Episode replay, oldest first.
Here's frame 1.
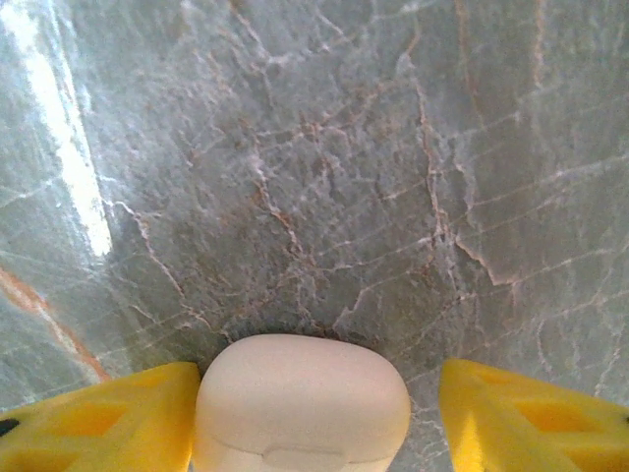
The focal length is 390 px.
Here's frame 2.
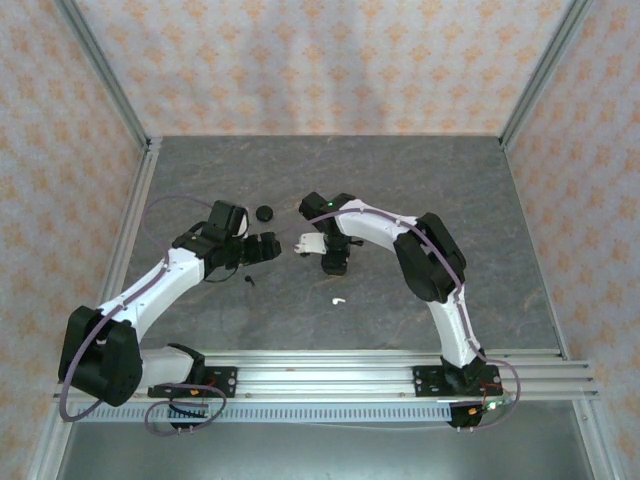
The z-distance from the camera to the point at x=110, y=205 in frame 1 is 7.1 cm.
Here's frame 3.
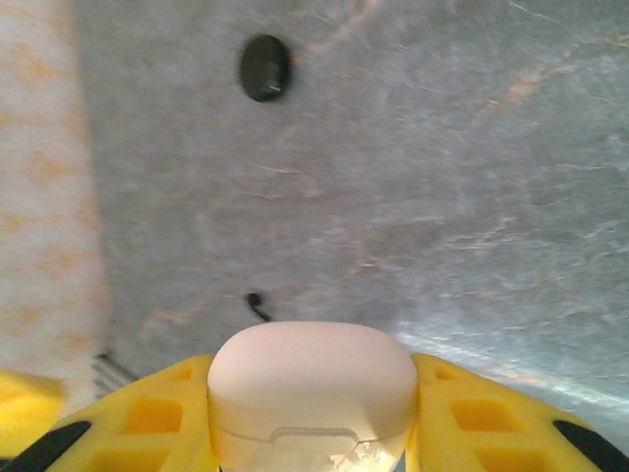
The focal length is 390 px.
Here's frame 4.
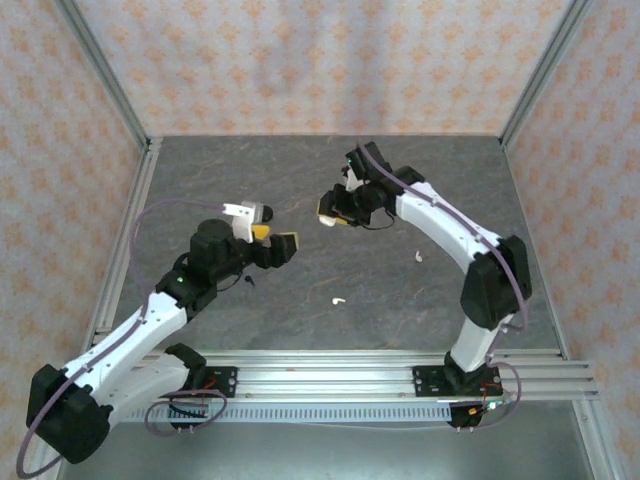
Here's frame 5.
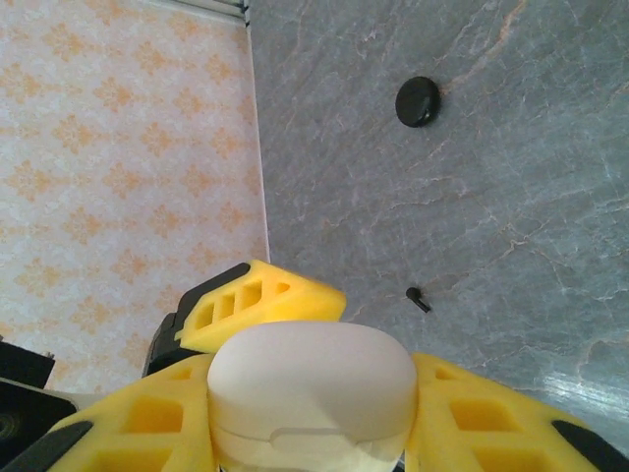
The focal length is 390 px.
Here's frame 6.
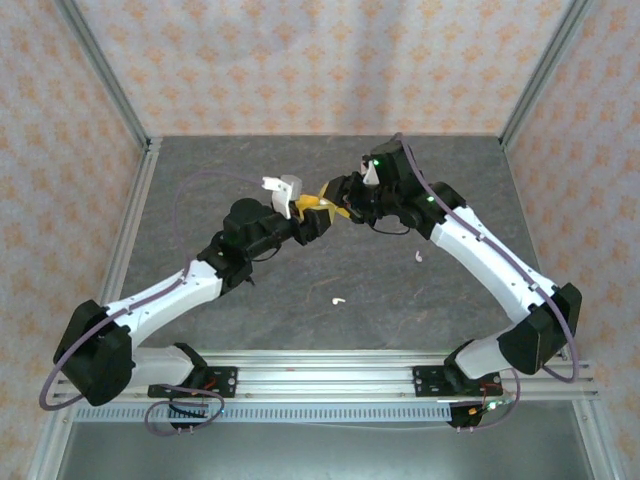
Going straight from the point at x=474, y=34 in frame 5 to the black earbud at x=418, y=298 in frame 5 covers 26.2 cm.
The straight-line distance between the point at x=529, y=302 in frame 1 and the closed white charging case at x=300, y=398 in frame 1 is 5.7 cm.
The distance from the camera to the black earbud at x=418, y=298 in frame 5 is 41.7 cm.
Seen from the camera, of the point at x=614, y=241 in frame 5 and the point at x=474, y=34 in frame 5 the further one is the point at x=474, y=34 in frame 5.
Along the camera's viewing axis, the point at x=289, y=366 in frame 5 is 7.2 cm out.
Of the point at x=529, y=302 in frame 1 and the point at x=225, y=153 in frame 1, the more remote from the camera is the point at x=529, y=302 in frame 1.
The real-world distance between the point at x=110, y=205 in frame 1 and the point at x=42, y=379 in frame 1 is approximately 5.1 cm.
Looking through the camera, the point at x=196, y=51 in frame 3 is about 35.9 cm away.
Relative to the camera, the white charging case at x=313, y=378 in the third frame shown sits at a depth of 7.1 cm.
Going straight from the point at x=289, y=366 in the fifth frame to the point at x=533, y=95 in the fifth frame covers 32.7 cm.
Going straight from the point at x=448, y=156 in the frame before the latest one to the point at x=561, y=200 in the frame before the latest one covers 11.2 cm.
